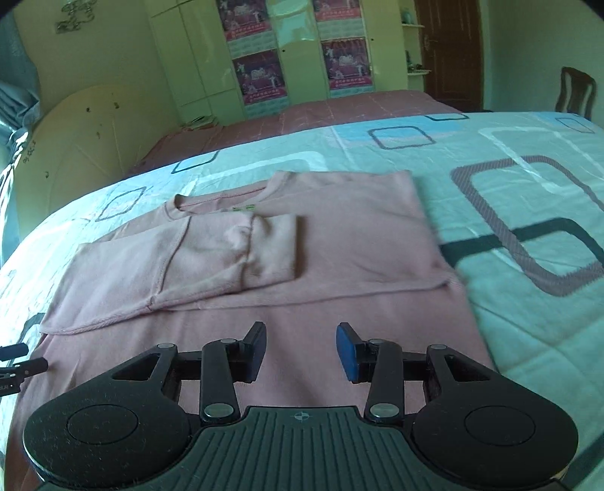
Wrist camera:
Looking at this photo, what's the depth of the bed sheet seen at [529, 211]?
Options: 66.7 cm | 26.4 cm | 105.8 cm | 42.0 cm
Answer:
26.4 cm
Looking at this photo, what's the depth of the pink sweater seen at [355, 241]?
Options: 11.7 cm | 17.8 cm | 27.0 cm
Answer:
27.0 cm
Looking at this photo, what's the depth of pixel [345, 399]?
Options: 8.1 cm | 66.2 cm | 32.9 cm | 16.4 cm
Answer:
16.4 cm
Looking at this photo, what's the depth of pixel [274, 100]?
Options: 349.7 cm | 217.4 cm | 562.3 cm | 904.4 cm
Answer:
217.4 cm
Looking at this photo, what's the depth of pixel [219, 179]?
Options: 46.0 cm | 32.3 cm | 15.9 cm | 22.6 cm
Answer:
46.0 cm
